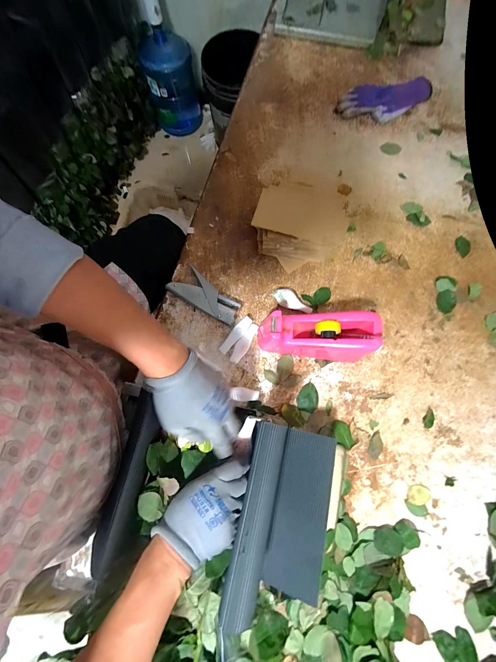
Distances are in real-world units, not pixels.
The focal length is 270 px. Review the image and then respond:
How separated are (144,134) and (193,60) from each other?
50.5 centimetres

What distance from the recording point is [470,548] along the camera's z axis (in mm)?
463

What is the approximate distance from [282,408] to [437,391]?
0.988ft

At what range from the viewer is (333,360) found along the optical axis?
530 millimetres

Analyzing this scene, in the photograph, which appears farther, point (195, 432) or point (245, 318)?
point (245, 318)

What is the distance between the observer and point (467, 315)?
1.796 feet

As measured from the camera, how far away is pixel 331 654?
1.375ft

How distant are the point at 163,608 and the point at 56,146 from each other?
153.1 centimetres

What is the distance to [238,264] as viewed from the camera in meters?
0.582

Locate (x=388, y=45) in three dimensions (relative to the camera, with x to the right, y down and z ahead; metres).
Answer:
(0.364, -0.741, 0.696)

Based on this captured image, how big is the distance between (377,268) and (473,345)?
240mm

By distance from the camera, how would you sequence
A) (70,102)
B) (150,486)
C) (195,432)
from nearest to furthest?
(195,432), (150,486), (70,102)

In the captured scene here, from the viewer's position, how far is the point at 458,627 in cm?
43.8

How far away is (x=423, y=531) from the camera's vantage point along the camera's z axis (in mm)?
466

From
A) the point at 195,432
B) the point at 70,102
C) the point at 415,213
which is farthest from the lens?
the point at 70,102

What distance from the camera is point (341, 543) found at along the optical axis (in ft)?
1.481

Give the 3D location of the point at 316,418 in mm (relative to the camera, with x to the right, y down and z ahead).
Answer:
(131, 165, 509)

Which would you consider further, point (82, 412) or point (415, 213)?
point (415, 213)

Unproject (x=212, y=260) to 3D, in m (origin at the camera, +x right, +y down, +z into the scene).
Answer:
(-0.076, -0.152, 0.578)

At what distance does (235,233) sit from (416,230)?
40.0 cm

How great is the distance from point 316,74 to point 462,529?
1.067m

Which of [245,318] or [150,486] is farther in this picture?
[245,318]

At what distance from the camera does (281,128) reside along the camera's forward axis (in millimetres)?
655
